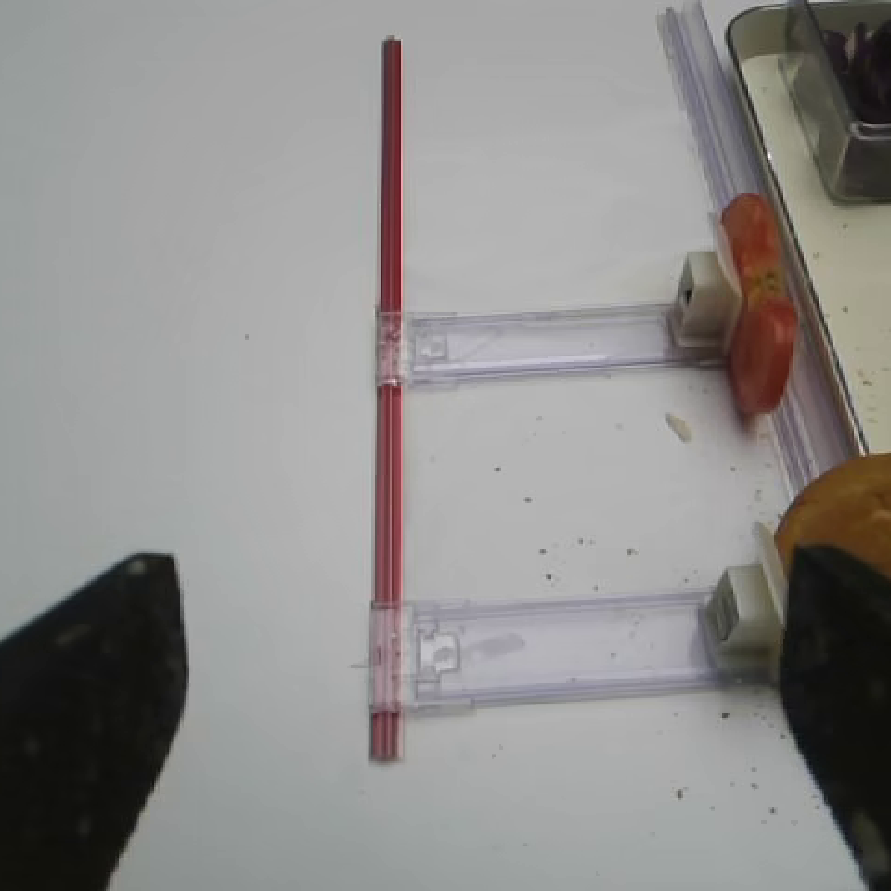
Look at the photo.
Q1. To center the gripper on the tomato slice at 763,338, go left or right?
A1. Easy: right.

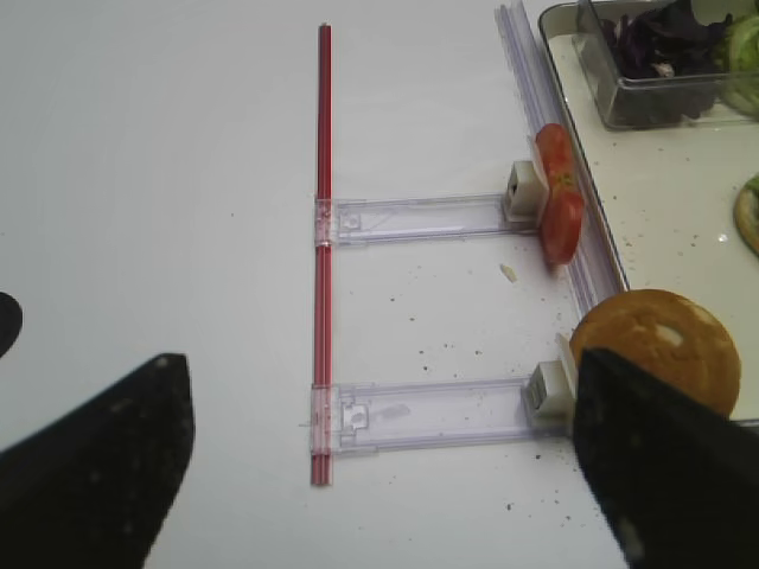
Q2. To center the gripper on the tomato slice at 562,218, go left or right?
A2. Easy: right.

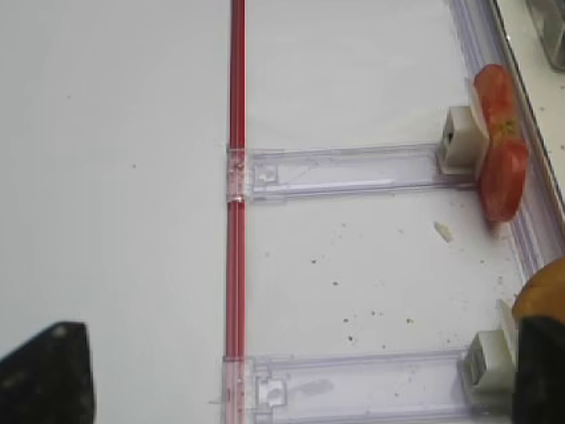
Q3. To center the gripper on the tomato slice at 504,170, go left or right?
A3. Easy: right.

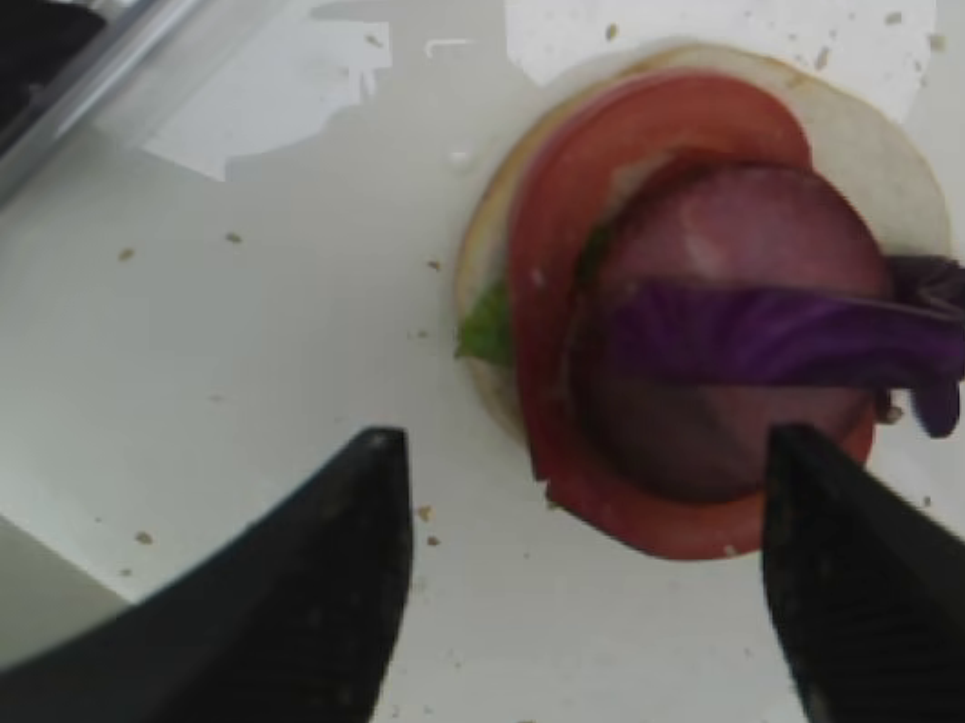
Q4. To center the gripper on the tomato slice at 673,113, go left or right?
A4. Easy: right.

